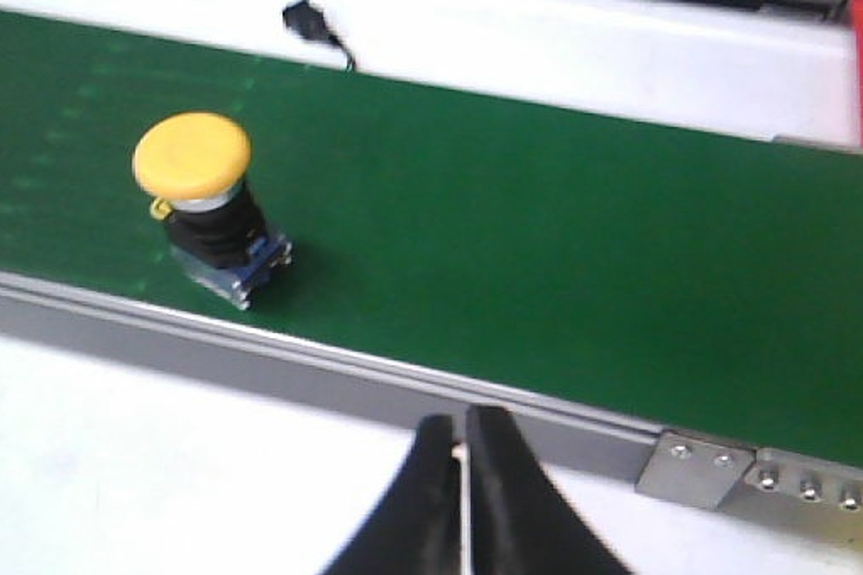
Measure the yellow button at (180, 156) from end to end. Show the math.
True span ≈ 3.6 cm
Opposite edges: (132, 160), (248, 152)
Span in the image = √((248 - 132)² + (160 - 152)²) = 116 px
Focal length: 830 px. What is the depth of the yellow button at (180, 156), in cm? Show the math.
Depth = focal length · true span / span in the image = 830 · 3.6 / 116 = 25.8 cm
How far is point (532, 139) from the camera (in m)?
0.377
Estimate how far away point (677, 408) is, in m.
0.305
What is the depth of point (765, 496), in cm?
35.6
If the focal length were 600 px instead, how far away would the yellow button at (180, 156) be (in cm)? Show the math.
Depth = focal length · true span / span in the image = 600 · 3.6 / 116 = 18.6 cm
